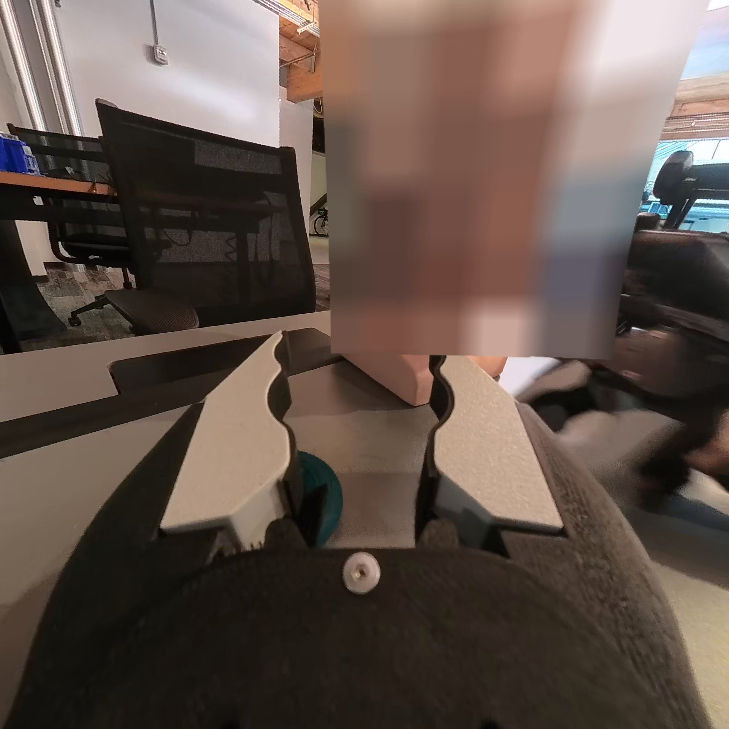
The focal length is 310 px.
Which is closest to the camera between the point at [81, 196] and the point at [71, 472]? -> The point at [71, 472].
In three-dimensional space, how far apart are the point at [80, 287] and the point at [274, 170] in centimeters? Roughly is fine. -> Roughly 297 centimetres.
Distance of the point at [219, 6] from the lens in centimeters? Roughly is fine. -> Roughly 329 centimetres.
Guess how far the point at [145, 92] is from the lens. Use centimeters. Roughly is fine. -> Roughly 312 centimetres.
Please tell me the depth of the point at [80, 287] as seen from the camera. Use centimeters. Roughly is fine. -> Roughly 272 centimetres.
